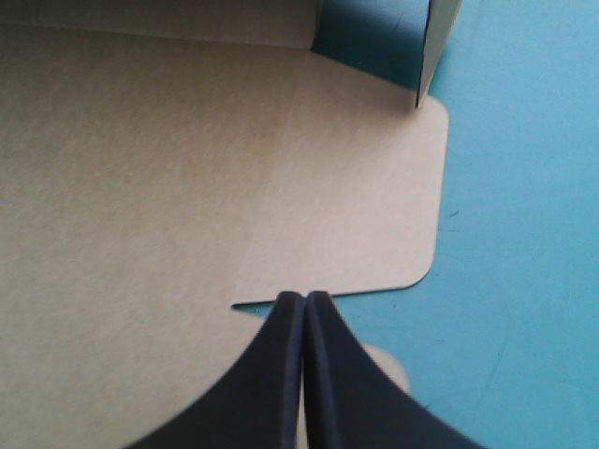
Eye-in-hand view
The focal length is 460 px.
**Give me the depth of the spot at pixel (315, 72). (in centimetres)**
That's 31.2 centimetres.

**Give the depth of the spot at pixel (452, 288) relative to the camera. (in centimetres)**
The spot at pixel (452, 288) sits about 24.0 centimetres away.

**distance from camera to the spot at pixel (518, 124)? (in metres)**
The camera is 0.284 metres from the spot at pixel (518, 124).

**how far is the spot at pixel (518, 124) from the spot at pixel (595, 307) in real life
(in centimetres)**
I'd say 11.3 centimetres.

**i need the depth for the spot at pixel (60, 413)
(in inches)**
That's 8.8 inches.

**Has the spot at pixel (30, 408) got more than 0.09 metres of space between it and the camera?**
Yes

